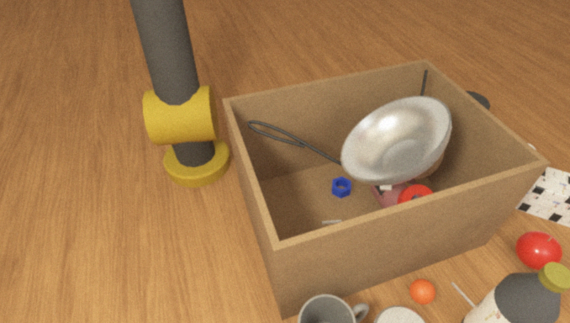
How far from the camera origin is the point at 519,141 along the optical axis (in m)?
0.47

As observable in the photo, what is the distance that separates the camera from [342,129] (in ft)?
2.27

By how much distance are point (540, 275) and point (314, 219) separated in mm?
374

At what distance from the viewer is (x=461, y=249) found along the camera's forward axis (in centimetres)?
57.3

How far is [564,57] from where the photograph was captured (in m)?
1.06

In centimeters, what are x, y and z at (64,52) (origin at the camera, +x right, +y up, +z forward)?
(-71.7, 35.3, 114.8)

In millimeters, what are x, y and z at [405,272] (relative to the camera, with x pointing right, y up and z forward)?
(209, -193, 560)

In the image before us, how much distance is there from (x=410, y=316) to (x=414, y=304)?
52 mm

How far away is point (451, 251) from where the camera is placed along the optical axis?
560 millimetres

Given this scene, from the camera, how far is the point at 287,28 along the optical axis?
1.25 metres

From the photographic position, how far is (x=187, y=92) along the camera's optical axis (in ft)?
2.02

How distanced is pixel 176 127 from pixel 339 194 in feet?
1.11

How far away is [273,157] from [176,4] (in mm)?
315

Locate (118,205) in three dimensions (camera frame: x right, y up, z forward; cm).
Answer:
(-33.7, -9.0, 69.7)

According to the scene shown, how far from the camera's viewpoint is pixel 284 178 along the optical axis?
0.73 metres

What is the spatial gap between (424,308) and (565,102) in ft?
2.56

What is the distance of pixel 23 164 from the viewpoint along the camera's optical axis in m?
0.79
